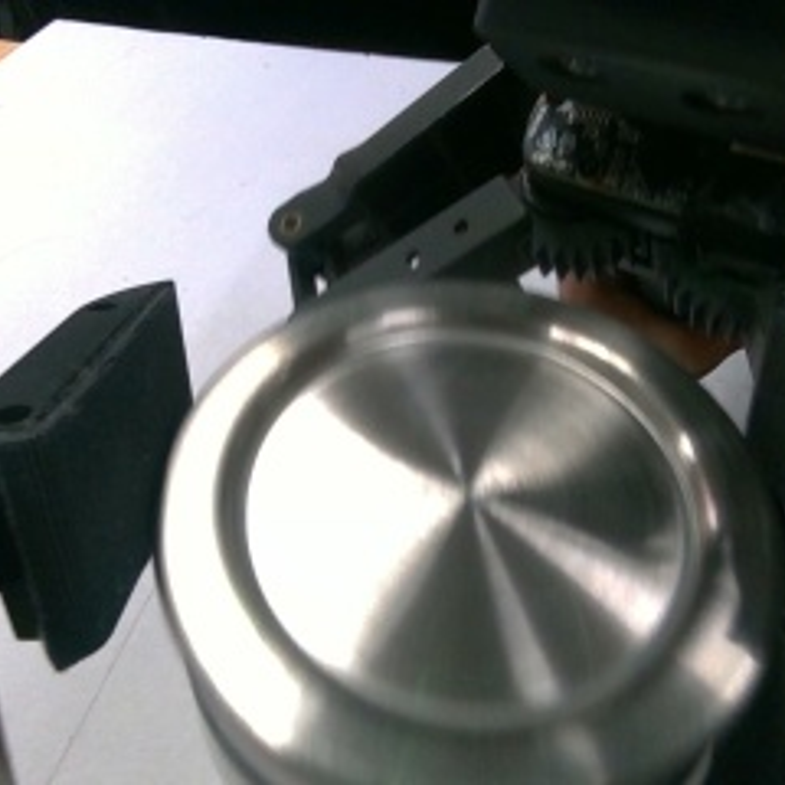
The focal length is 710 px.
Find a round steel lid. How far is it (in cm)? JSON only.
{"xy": [469, 560], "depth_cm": 8.0}
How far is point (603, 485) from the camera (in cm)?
8.4
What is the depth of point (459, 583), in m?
0.08
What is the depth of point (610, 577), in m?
0.08
